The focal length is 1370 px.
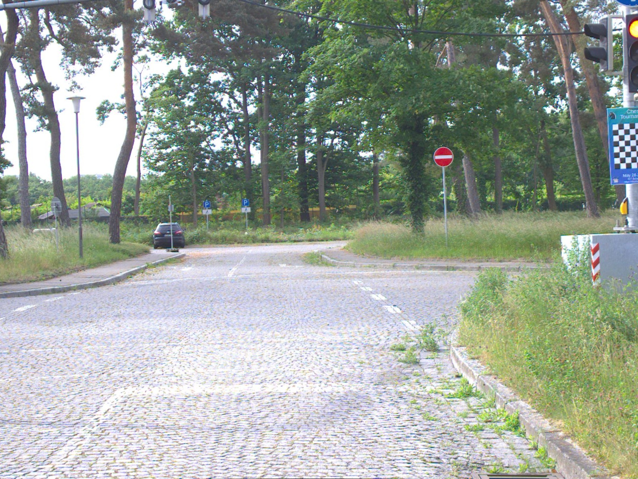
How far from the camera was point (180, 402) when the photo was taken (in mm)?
11153

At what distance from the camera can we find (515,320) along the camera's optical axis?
13.2 m

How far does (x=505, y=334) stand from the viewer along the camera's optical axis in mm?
13405

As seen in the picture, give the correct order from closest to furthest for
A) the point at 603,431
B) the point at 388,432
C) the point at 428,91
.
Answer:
the point at 603,431, the point at 388,432, the point at 428,91

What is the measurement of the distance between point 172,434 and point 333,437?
45.1 inches

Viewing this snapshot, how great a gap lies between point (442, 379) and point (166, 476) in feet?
17.5

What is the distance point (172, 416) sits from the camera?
34.1ft

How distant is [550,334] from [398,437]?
2.99 m

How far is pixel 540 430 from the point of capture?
9323 millimetres

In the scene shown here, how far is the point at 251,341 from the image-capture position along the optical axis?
53.8 feet

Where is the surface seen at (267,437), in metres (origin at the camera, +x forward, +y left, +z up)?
(9.37, 0.35, -1.35)

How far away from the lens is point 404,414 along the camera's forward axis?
34.4ft

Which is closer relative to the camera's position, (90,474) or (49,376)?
(90,474)

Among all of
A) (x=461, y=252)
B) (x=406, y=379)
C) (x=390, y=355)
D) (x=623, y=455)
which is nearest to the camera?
(x=623, y=455)

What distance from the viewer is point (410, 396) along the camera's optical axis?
37.7 feet

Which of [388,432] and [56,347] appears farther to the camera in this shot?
[56,347]

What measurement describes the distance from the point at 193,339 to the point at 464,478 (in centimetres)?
880

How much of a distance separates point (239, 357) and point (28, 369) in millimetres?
2228

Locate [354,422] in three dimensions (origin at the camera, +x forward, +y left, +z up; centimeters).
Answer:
(1013, -26, -135)

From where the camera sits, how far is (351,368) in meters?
13.5

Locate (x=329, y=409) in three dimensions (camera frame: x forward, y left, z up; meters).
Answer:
(10.76, -0.08, -1.33)

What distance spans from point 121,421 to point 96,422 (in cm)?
23
